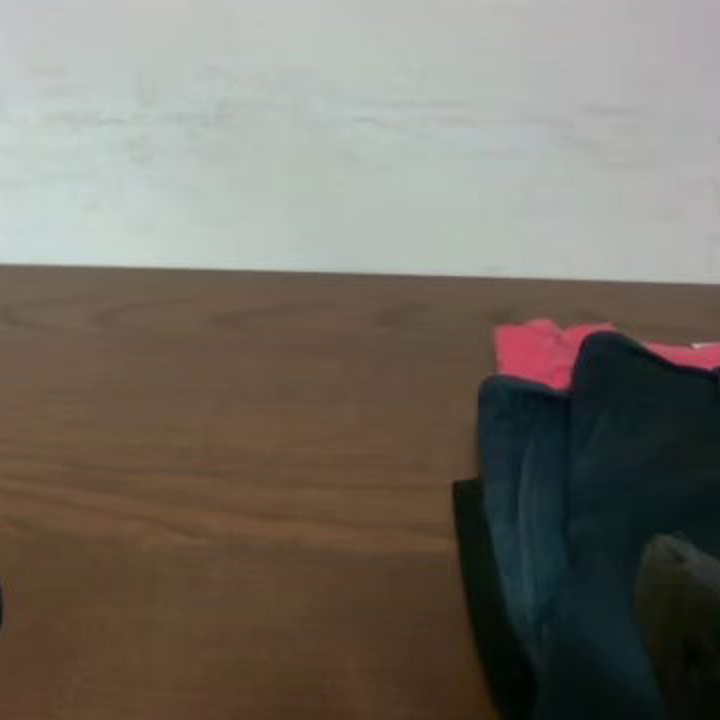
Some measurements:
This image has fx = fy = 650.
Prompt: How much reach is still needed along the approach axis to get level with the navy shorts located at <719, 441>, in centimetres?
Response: 22.3 cm

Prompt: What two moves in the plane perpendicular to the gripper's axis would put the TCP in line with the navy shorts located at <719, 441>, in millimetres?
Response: right: 215 mm, then down: 111 mm

